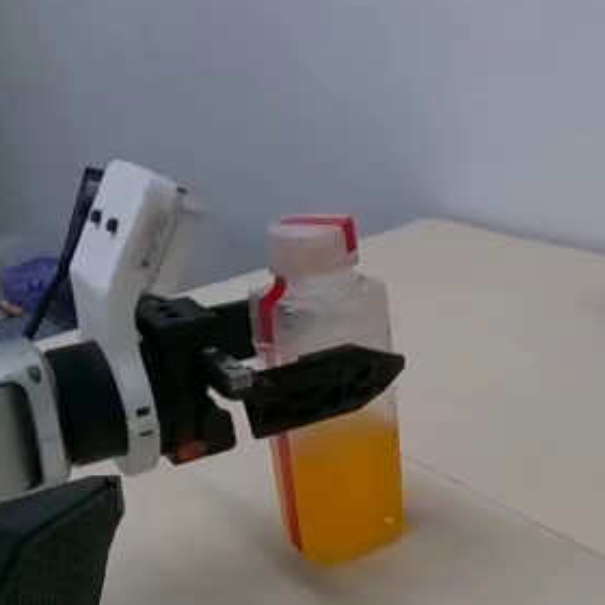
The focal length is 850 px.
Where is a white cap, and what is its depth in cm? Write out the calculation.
Location: (305, 243)
Edge pixels: (270, 248), (356, 244)
Size in pixels = √((356 - 270)² + (248 - 244)²) = 86 px
Real size ≈ 3.7 cm
Depth = focal length · real size / size in pixels = 850 · 3.7 / 86 = 36.6 cm
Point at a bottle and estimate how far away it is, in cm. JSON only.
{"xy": [340, 487], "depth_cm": 39.2}
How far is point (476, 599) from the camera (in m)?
0.376
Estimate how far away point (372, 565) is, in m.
0.406
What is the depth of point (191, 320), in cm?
33.6
